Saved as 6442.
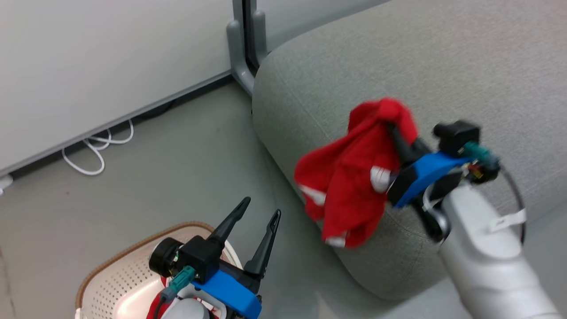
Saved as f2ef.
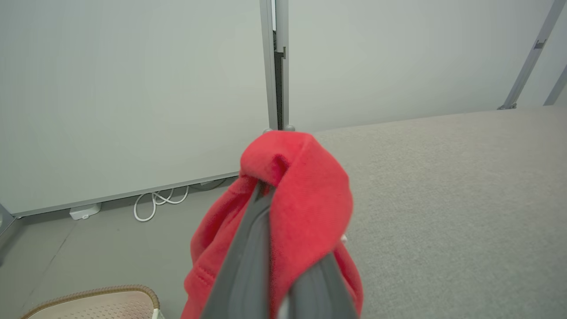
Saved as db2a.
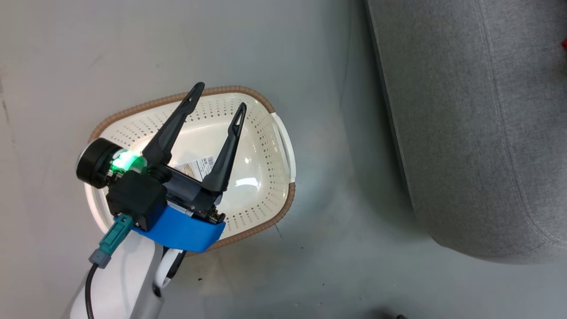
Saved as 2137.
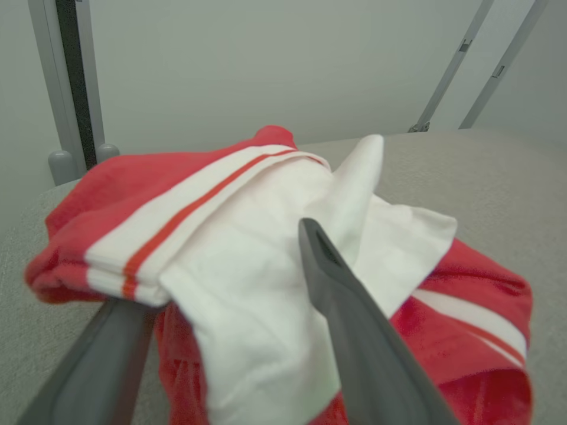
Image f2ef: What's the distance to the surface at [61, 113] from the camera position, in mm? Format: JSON {"result_mm": 577}
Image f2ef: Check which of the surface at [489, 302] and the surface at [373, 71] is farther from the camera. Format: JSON {"result": "surface at [373, 71]"}
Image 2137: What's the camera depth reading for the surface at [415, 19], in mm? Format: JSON {"result_mm": 757}
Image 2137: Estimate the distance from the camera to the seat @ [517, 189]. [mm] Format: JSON {"result_mm": 396}
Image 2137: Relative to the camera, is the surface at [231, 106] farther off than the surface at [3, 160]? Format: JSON {"result": true}
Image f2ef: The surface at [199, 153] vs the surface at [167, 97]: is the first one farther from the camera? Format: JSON {"result": true}
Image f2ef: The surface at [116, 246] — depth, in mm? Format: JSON {"result_mm": 675}
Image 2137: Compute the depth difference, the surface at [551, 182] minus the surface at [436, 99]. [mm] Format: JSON {"result_mm": -644}
